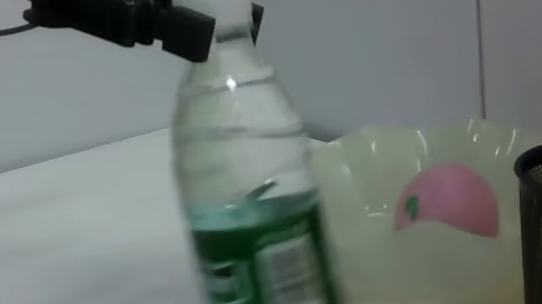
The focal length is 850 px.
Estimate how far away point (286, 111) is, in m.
0.349
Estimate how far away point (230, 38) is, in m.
0.347
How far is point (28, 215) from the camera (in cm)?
75.2
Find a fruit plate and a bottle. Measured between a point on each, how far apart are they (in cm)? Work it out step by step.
Fruit plate: at (430, 265), depth ≈ 45.8 cm
Bottle: at (249, 202), depth ≈ 34.0 cm
Offset in the image plane ≈ 11.4 cm
Depth offset = 45.8 − 34.0 = 11.8 cm
Straight-line distance = √(offset in the image plane² + depth offset²) = √(11.4² + 11.8²) = 16.4 cm
